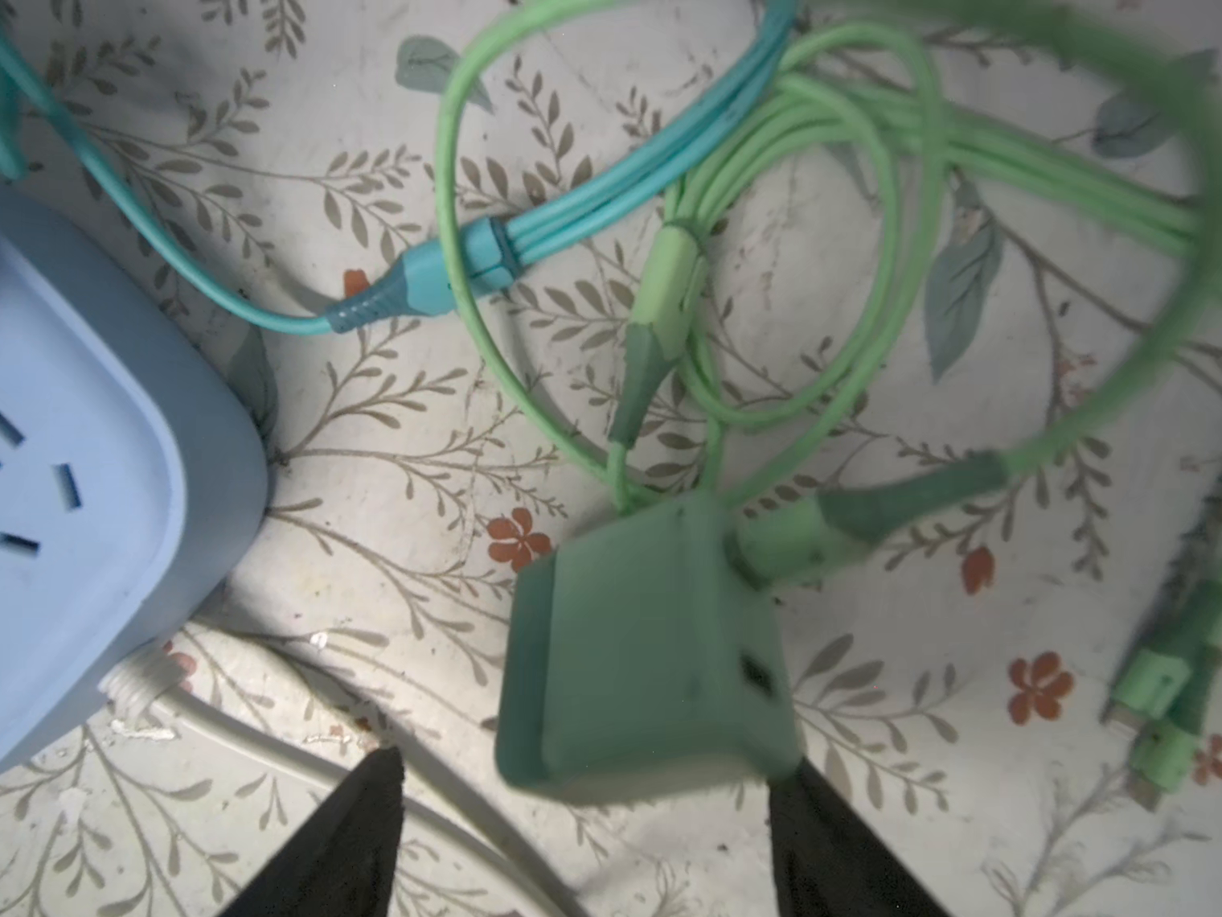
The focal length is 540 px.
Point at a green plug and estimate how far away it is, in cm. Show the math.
Position in the image: (1153, 681)
Opposite edges: (1123, 729), (1214, 581)
Apparent size = sqrt((1214 - 1123)**2 + (729 - 581)**2) = 174 px
Actual size ~ 3.8 cm
Distance = focal length * actual size / apparent size = 540 * 3.8 / 174 = 11.8 cm
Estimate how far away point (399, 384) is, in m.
0.124
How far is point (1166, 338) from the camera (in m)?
0.122
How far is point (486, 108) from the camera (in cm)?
11.9
